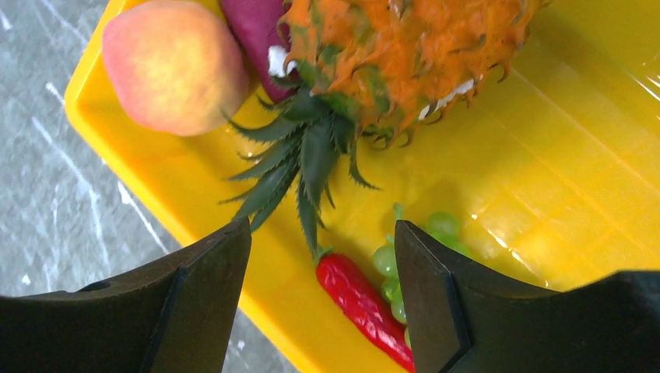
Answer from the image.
[INFO] the spot at pixel (89, 271) z distance from camera: 32.1 cm.
[INFO] farther item, the spot at pixel (182, 148) vs the spot at pixel (167, 116): The spot at pixel (182, 148).
[INFO] est. distance the spot at pixel (490, 103) to the spot at pixel (182, 148): 20.8 cm.
[INFO] less depth (the spot at pixel (490, 103) vs the spot at pixel (352, 228)): The spot at pixel (490, 103).
[INFO] depth to the spot at pixel (326, 271): 21.4 cm.
[INFO] the spot at pixel (371, 148) distance from viewpoint: 22.0 cm.
[INFO] line length the spot at pixel (352, 228) to the spot at pixel (89, 271): 26.8 cm.
